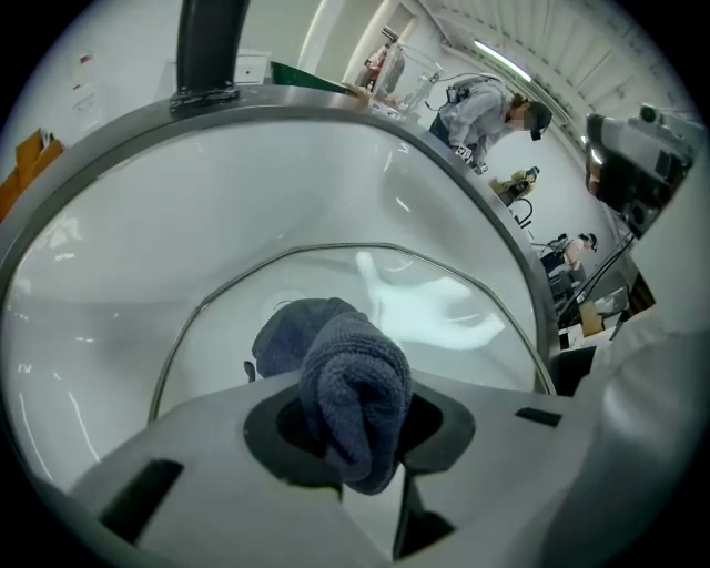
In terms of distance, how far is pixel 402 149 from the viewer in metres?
0.181

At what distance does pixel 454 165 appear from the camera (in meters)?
0.193

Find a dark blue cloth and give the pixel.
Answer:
(352,387)

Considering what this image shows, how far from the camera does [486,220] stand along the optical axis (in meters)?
0.183

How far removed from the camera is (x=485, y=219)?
0.600 feet

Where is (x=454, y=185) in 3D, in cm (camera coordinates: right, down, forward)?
(13.5, -13.1, 18.5)

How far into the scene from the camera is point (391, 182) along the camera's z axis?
202 millimetres

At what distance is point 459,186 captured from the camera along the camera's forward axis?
0.602 ft

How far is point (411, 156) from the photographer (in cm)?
18.5

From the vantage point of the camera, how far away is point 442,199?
196 mm

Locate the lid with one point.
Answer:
(443, 306)
